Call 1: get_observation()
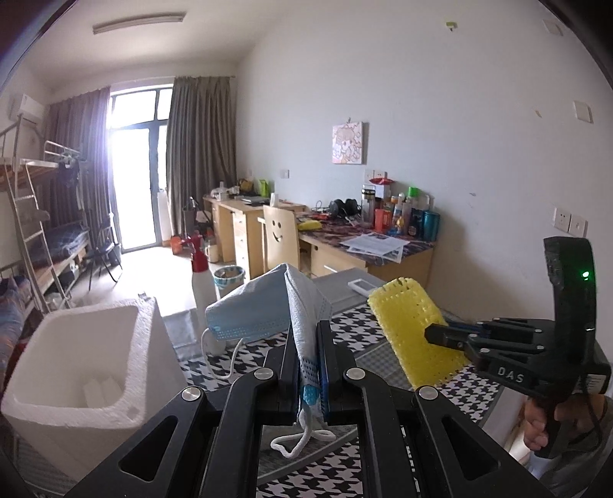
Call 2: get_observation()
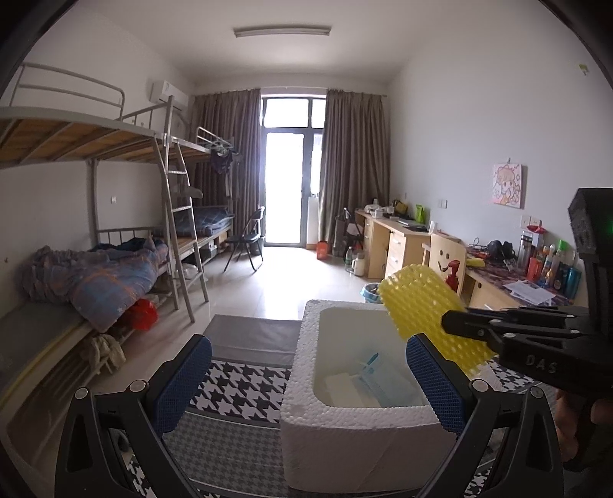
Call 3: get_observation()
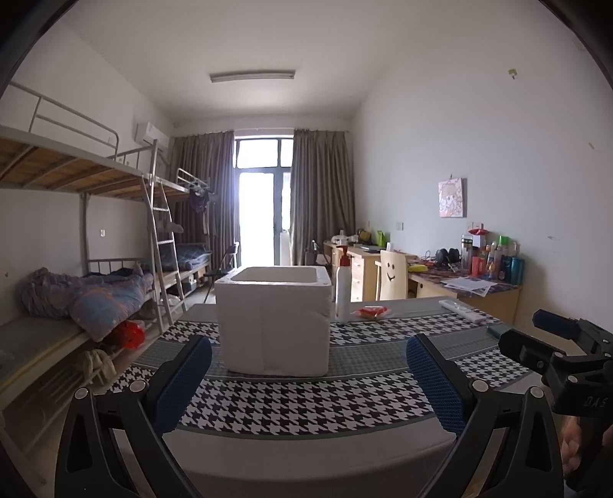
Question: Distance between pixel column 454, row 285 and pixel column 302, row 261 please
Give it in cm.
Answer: 315

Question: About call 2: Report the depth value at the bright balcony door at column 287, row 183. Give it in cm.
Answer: 374

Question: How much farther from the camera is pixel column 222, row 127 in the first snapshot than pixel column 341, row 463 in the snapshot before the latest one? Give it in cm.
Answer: 296

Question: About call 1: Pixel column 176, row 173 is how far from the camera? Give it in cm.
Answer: 296

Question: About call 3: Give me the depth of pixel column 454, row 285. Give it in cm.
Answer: 97

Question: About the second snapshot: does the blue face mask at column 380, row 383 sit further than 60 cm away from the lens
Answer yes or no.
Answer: no

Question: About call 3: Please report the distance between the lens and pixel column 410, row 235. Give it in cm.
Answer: 226

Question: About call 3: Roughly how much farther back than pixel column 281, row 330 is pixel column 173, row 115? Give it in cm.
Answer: 274

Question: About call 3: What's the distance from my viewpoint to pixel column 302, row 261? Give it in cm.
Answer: 401

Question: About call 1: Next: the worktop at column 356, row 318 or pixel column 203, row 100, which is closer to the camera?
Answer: worktop at column 356, row 318

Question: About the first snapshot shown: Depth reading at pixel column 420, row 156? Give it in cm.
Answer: 108

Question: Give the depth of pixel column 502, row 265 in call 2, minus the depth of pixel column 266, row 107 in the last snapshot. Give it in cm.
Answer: -234

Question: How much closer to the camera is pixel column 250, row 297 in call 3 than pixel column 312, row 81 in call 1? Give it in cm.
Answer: 124

